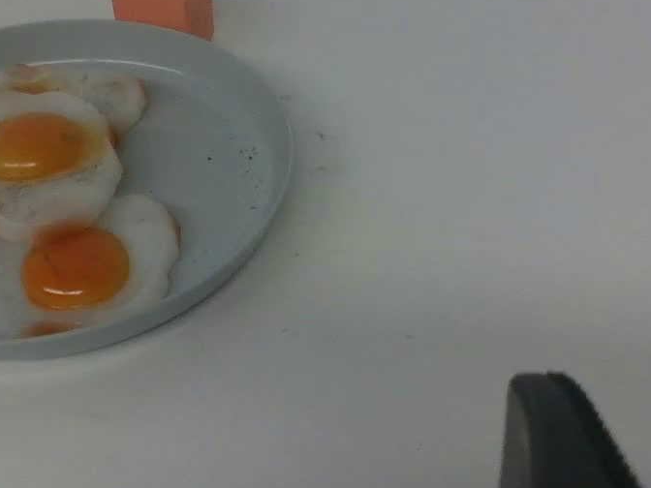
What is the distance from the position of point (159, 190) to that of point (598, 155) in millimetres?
183

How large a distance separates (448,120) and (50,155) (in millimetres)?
171

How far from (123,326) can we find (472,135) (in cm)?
18.0

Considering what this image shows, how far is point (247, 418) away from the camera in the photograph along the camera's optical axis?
0.912ft

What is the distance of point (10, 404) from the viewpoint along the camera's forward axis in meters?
0.28

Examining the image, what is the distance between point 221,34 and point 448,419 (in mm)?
242

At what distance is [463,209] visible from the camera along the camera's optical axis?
34.9 centimetres

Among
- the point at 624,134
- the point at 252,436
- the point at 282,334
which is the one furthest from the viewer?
the point at 624,134

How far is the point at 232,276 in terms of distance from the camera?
32.1cm

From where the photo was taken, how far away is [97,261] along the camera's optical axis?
0.30 metres

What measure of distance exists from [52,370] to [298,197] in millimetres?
119

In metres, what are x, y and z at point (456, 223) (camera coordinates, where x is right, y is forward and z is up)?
(0.051, 0.343, 0.008)

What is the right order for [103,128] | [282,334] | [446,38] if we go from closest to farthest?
[282,334] → [103,128] → [446,38]

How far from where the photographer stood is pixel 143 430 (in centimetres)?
27.4

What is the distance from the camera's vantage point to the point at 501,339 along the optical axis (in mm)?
303

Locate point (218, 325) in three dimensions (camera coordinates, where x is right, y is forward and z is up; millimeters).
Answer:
(-37, 304, -28)

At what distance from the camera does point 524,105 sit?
0.40 metres

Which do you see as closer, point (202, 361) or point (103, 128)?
point (202, 361)

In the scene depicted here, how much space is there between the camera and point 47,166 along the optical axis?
1.075 ft

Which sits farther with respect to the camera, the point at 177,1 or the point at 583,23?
the point at 583,23

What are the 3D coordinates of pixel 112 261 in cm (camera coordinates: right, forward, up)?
(-7.5, 30.7, -0.6)

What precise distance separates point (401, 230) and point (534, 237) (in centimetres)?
5.0

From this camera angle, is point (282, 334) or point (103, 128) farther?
point (103, 128)
